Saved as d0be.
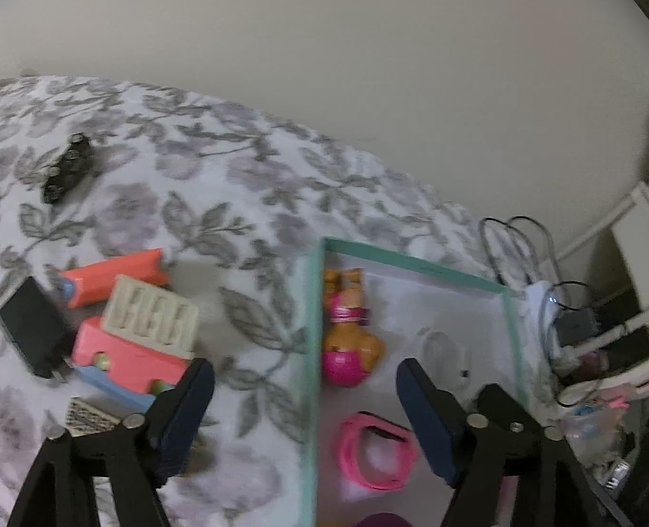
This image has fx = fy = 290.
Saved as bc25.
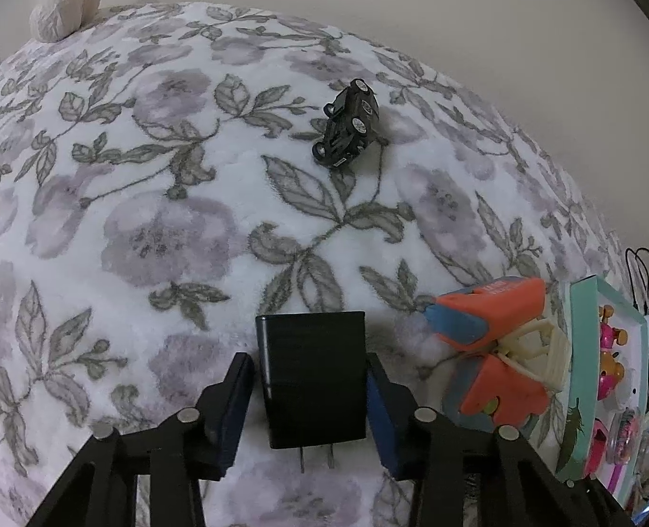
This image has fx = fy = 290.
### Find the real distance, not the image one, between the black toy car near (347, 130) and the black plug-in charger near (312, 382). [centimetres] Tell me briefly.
Just about 12.5cm.

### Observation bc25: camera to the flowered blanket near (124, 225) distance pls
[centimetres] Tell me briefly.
Roughly 12.8cm.

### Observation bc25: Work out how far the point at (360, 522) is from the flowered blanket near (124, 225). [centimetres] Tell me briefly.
Straight line: 19.8cm.

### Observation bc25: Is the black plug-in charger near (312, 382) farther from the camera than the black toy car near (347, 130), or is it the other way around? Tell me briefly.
The black toy car is further.

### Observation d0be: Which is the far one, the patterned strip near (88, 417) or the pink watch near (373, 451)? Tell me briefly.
The pink watch, by depth.

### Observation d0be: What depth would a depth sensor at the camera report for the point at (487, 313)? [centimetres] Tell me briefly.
28.6cm.

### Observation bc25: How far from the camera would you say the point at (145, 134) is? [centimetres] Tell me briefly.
I'd estimate 15.1cm.

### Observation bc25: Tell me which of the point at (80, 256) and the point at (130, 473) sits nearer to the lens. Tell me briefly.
Looks like the point at (130, 473).

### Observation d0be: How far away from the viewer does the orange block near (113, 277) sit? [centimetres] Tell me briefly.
About 13.0cm.

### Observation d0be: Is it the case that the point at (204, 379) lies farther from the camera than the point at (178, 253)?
No

